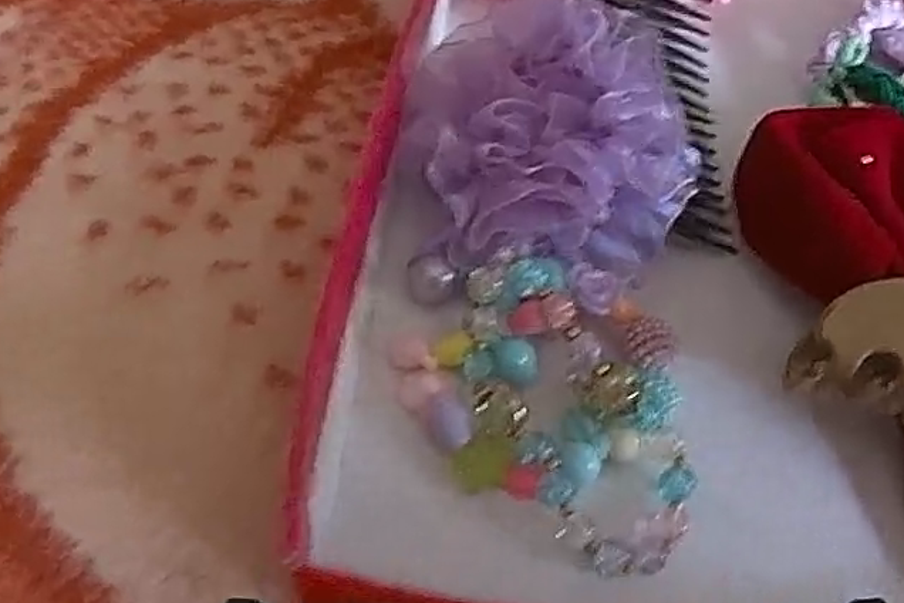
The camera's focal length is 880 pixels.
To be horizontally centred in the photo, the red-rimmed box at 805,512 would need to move left.
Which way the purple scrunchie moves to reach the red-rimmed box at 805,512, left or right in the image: right.
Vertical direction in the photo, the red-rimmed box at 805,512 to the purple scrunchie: up.
